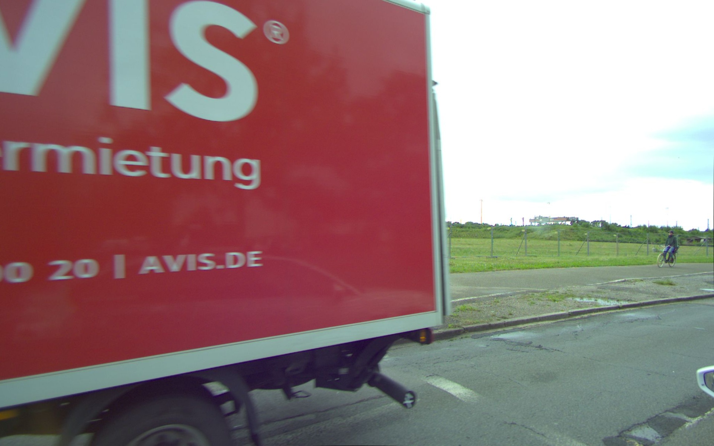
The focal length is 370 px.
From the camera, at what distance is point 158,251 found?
1.73 m

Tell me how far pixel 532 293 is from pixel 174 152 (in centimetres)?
951

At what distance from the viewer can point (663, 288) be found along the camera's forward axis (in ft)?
37.0

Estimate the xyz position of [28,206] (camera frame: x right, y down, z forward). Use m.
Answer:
(-1.37, -0.08, 1.51)

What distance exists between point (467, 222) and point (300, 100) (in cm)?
145

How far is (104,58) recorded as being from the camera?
5.43 ft

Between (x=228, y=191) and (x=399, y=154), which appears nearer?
(x=228, y=191)

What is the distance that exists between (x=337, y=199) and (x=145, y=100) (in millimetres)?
1080

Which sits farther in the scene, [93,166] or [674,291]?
[674,291]

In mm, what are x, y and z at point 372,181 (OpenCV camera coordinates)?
(77, -272, 2321)

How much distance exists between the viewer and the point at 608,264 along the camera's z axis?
17818 mm

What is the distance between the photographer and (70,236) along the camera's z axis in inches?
61.6

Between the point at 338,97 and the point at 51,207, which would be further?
the point at 338,97

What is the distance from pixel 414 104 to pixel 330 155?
745mm

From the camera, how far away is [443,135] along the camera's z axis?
262cm

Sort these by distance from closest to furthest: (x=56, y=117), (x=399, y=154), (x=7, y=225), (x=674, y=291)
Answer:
(x=7, y=225) → (x=56, y=117) → (x=399, y=154) → (x=674, y=291)

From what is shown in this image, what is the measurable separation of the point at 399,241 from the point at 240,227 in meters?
1.02

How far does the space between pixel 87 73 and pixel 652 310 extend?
403 inches

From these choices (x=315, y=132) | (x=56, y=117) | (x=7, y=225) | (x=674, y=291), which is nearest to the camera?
(x=7, y=225)

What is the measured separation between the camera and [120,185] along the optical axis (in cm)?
169

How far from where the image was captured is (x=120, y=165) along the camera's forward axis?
65.8 inches

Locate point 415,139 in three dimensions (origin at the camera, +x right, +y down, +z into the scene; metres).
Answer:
(0.38, -0.57, 2.51)

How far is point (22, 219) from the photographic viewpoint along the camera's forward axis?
4.90ft
